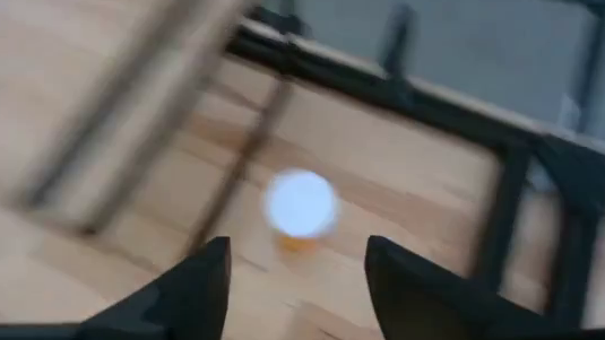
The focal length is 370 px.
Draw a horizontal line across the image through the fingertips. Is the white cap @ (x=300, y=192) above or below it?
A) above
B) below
A) above
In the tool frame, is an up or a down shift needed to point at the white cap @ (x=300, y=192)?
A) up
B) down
B) down
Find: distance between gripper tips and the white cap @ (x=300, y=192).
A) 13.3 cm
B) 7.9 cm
A) 13.3 cm
